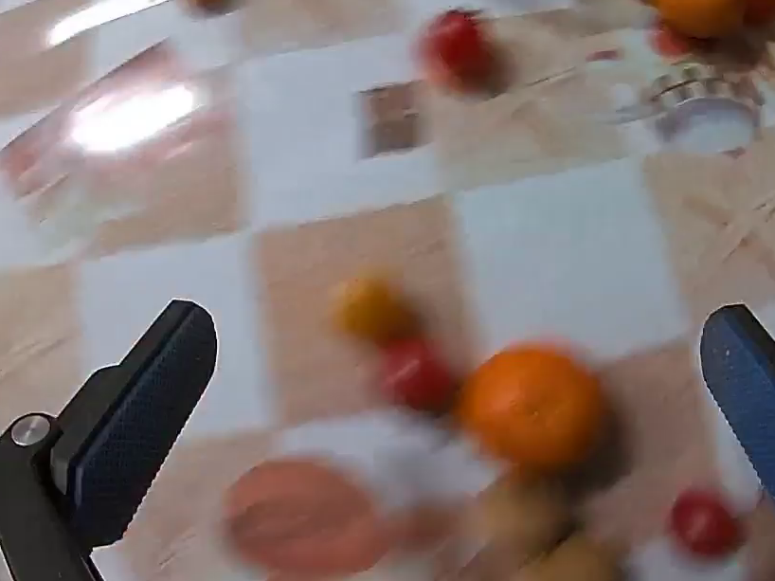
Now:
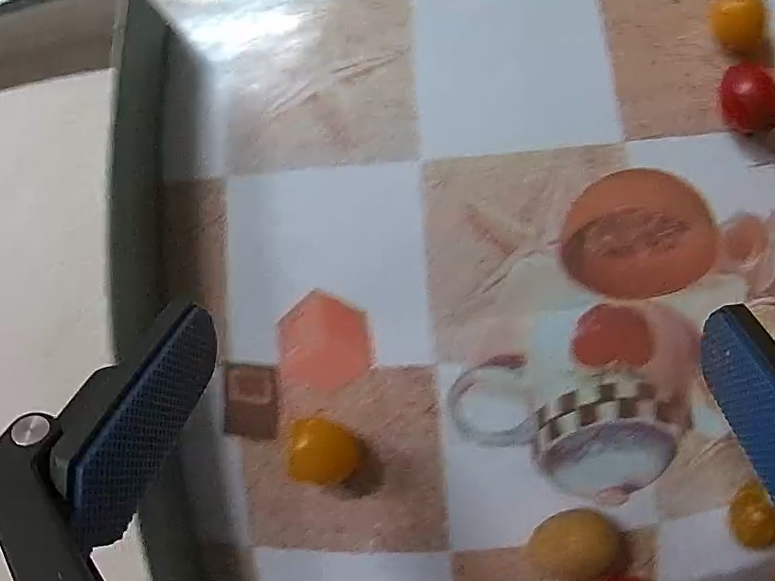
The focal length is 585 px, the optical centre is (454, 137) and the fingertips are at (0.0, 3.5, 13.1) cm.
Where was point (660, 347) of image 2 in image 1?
out of view
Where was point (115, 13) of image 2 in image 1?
out of view
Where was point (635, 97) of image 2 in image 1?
[292, 375]
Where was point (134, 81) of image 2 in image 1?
out of view
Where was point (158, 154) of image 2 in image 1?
out of view
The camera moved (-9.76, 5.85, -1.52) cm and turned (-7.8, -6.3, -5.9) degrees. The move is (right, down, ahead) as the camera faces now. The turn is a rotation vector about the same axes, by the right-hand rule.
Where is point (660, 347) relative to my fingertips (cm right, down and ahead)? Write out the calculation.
In image 1: out of view, so can't triangulate
Depth ≈ 16.6 cm
Right of the camera ≈ 6.4 cm
Down from the camera ≈ 6.5 cm
From the fingertips = (right, down, depth) − fingertips = (6.4, 6.5, 16.6) − (0.0, 3.5, 13.1) = (6.4, 3.0, 3.5) cm
Is that point where the fingertips would close? no
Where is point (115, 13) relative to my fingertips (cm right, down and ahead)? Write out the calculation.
In image 1: out of view, so can't triangulate
Depth ≈ 19.0 cm
Right of the camera ≈ -12.8 cm
Down from the camera ≈ -4.7 cm
From the fingertips = (right, down, depth) − fingertips = (-12.8, -4.7, 19.0) − (0.0, 3.5, 13.1) = (-12.8, -8.2, 5.9) cm
Is that point where the fingertips would close? no
